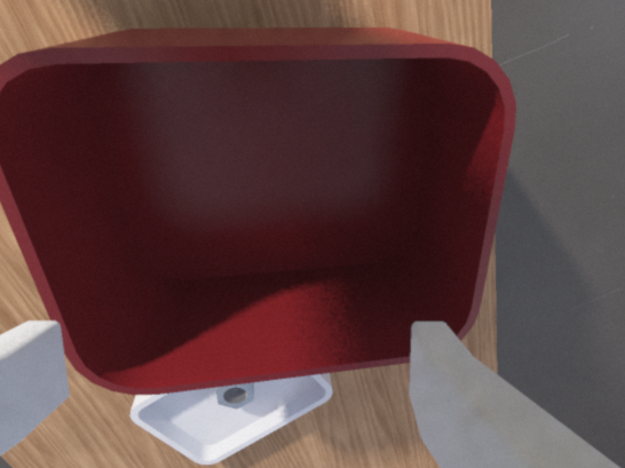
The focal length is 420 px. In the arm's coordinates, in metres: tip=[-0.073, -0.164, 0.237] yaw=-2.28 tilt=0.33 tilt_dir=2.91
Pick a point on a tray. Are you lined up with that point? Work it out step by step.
Tray: at (223, 426)
Where the gripper would land: (256, 150)
Error right in the picture ~ -0.045 m
Error up in the picture ~ -0.228 m
Picture right, in the arm's axes = (cos(yaw), sin(yaw)) = (cos(-2.28), sin(-2.28)) = (-0.651, -0.759)
Picture up, in the arm's axes = (-sin(yaw), cos(yaw)) = (0.759, -0.651)
Move = error right * picture right + error up * picture up = -0.045 * (-0.651, -0.759) + (-0.228) * (0.759, -0.651) = (-0.144, 0.183) m
Goal = tip + move = (-0.073, -0.164) + (-0.144, 0.183) = (-0.217, 0.019) m
Distance to move = sqrt((-0.144)**2 + 0.183**2) = 0.233 m
Lined up (within 0.02 m)? 0.233 >= 0.02, so no
